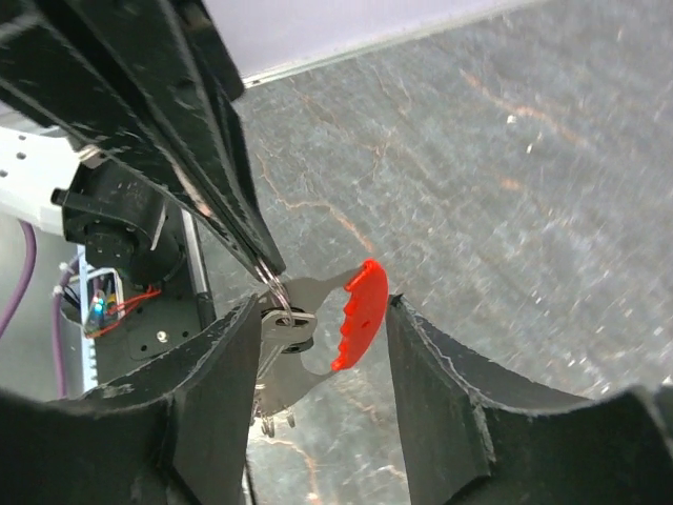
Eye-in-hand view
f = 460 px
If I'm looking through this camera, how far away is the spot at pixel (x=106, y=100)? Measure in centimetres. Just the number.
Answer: 13.5
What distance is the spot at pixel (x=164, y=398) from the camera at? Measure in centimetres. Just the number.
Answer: 6.9
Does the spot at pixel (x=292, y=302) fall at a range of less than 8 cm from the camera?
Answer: No
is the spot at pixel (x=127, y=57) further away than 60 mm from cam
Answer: Yes
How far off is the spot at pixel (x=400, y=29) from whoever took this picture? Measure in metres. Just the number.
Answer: 0.631
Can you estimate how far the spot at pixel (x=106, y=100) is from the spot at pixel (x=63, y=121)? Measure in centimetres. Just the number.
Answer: 1.4
